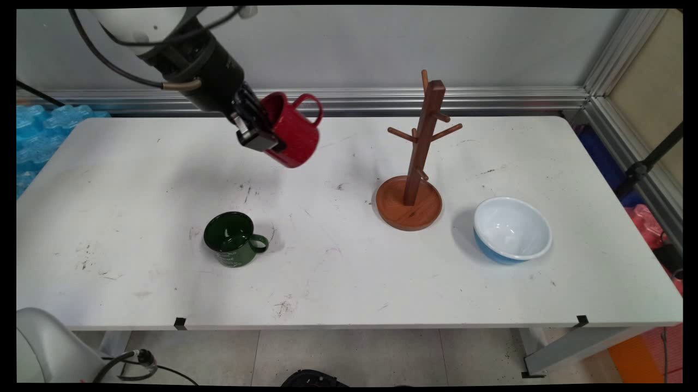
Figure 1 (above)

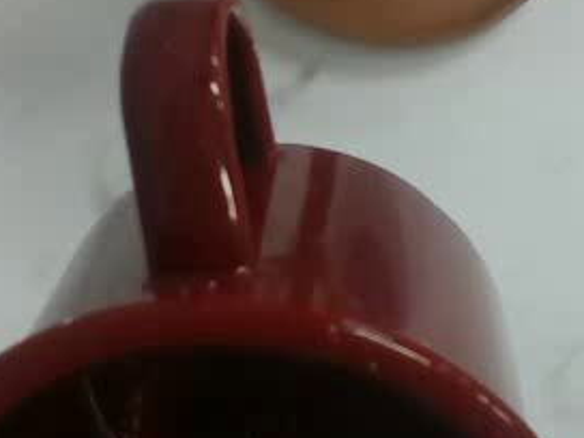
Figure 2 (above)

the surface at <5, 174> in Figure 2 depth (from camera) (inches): 18.2
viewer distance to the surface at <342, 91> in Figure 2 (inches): 18.7
